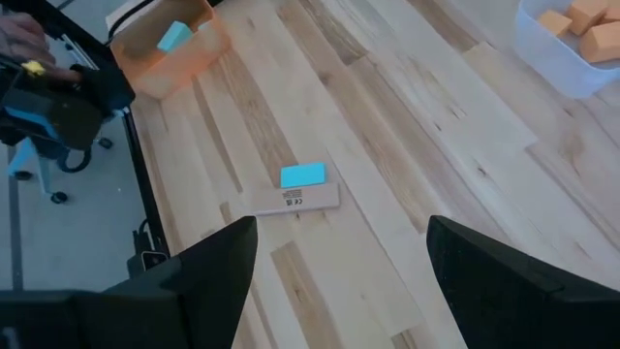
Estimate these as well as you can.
**Question:** If the tan block @ (599, 45) gets towed away from the middle of the image, which side goes last, left or right?
A. right B. left
**Answer:** B

**Question:** Would at least one of these be false in the camera view: 'the tan block @ (599, 45) is right of the gripper', 'the gripper is left of the tan block @ (599, 45)'?
A. no B. yes
**Answer:** A

**Question:** Using the usual image convention with the origin at the top-left corner, which has a smaller row index: the light blue block @ (304, 174) or the tan block @ (599, 45)?
A. the tan block B. the light blue block
**Answer:** A

